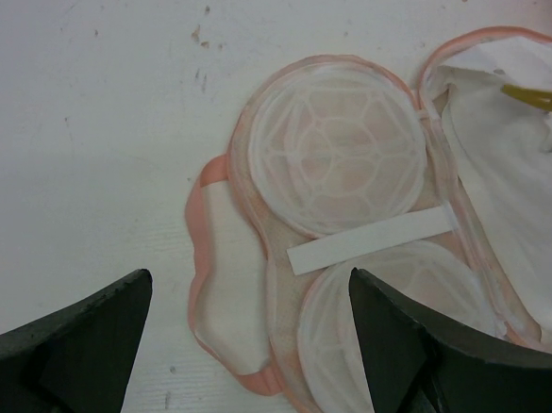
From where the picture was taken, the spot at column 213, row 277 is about 30 centimeters away.
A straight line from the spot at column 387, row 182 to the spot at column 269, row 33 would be 18 centimeters long.
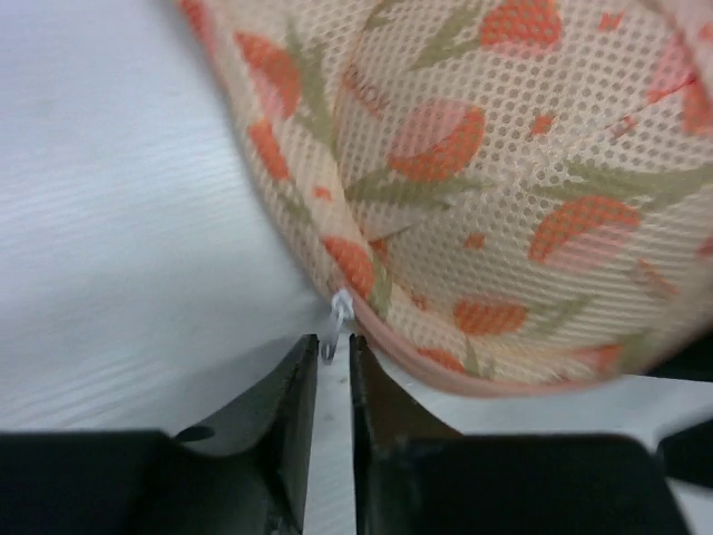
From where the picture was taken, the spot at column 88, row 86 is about 13 centimeters away.
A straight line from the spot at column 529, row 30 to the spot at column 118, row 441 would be 13 centimeters long.
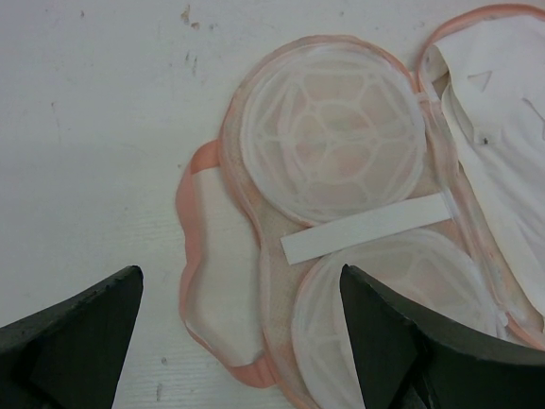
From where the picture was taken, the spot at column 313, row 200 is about 30 centimeters away.
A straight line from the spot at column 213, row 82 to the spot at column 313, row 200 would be 14 centimeters long.
